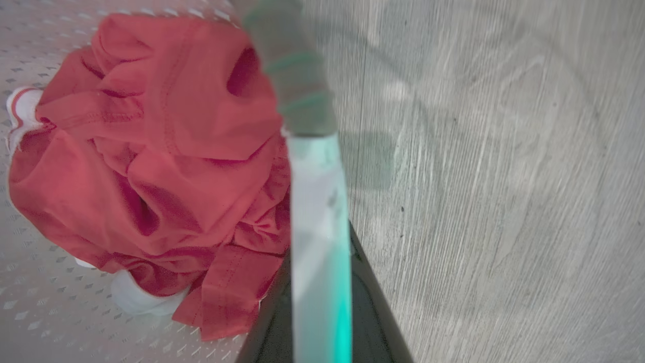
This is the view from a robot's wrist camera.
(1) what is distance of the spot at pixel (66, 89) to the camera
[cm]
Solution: 16.2 centimeters
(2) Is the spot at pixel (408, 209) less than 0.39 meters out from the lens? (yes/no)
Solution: yes
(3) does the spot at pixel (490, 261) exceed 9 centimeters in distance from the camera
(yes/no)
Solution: yes
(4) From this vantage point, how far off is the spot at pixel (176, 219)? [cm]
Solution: 16.7 centimeters
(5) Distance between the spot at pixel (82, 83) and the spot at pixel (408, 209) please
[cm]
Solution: 25.7 centimeters
